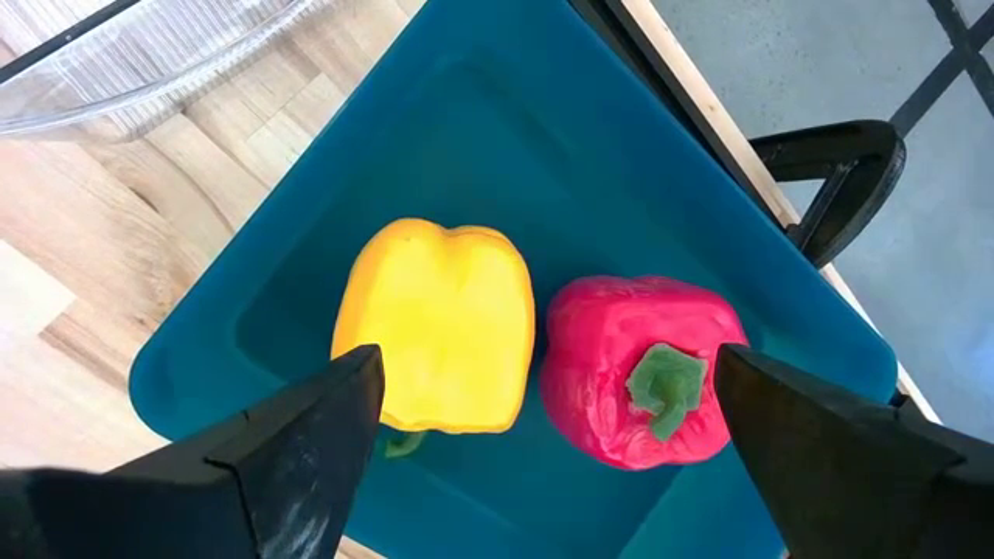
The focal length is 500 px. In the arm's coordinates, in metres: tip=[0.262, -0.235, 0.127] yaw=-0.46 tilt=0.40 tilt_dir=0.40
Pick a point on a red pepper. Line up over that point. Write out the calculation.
Red pepper: at (637, 373)
Going straight down, the gripper lands at: (491, 331)
Gap right in the picture: about 0.056 m
Gap up in the picture: about -0.018 m
Picture right, in the arm's axes = (cos(yaw), sin(yaw)) = (cos(-0.46), sin(-0.46)) = (0.896, -0.444)
Picture up, in the arm's axes = (-sin(yaw), cos(yaw)) = (0.444, 0.896)
Move = gap right * picture right + gap up * picture up = 0.056 * (0.896, -0.444) + (-0.018) * (0.444, 0.896) = (0.042, -0.041) m
Goal = tip + move = (0.262, -0.235) + (0.042, -0.041) = (0.304, -0.276) m
Length of the move = sqrt(0.042^2 + (-0.041)^2) = 0.059 m
Already lined up (within 0.02 m)? 0.059 >= 0.02, so no
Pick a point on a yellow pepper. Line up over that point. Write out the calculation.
Yellow pepper: at (435, 325)
Going straight down, the gripper lands at: (491, 331)
Gap right in the picture: about -0.017 m
Gap up in the picture: about 0.003 m
Picture right, in the arm's axes = (cos(yaw), sin(yaw)) = (cos(-0.46), sin(-0.46)) = (0.896, -0.444)
Picture up, in the arm's axes = (-sin(yaw), cos(yaw)) = (0.444, 0.896)
Move = gap right * picture right + gap up * picture up = -0.017 * (0.896, -0.444) + 0.003 * (0.444, 0.896) = (-0.014, 0.010) m
Goal = tip + move = (0.262, -0.235) + (-0.014, 0.010) = (0.248, -0.225) m
Length of the move = sqrt((-0.014)^2 + 0.010^2) = 0.017 m
Already lined up (within 0.02 m)? 0.017 < 0.02, so yes
